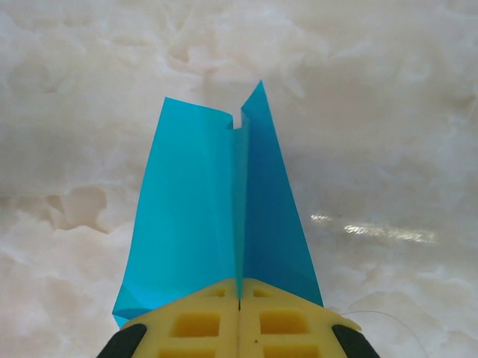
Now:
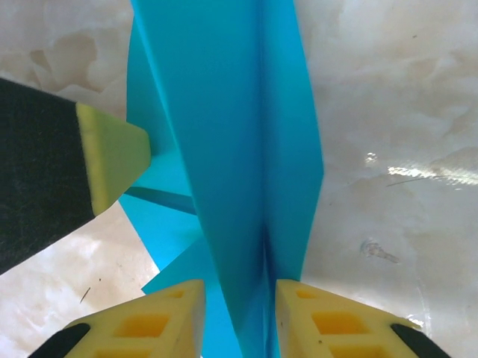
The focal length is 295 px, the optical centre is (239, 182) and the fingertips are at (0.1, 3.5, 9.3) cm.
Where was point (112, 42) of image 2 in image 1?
[120, 196]
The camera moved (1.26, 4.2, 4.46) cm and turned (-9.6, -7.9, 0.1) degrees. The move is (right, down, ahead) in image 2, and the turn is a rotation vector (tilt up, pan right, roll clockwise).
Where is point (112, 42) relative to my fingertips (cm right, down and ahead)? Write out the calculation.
Match in image 1: (120, 196)
Lens distortion: small
Without the rotation = (120, 196) rotated by (9.6, 7.9, -0.1) degrees = (165, 147)
Shift in y = 147 − 42 = 105 px
Pixels from centre = 147 − 182 = -35 px
Depth = (focal length × move down − pixels from centre × move ahead) / shift = (295 × 4.2 − (-35) × 4.46) / 105 = (1239 − (-156.1)) / 105 = 1395.1 / 105 = 13.3 cm
Right of the camera = (x − centre x) × depth / focal length = (112 − 239) × 13.3 / 295 = -5.7 cm
Down from the camera = (y − centre y) × depth / focal length = (42 − 182) × 13.3 / 295 = -6.3 cm
From the fingertips = (right, down, depth) − fingertips = (-5.7, -6.3, 13.3) − (0.1, 3.5, 9.3) = (-5.8, -9.8, 4.0) cm
Is that point where the fingertips would close? no
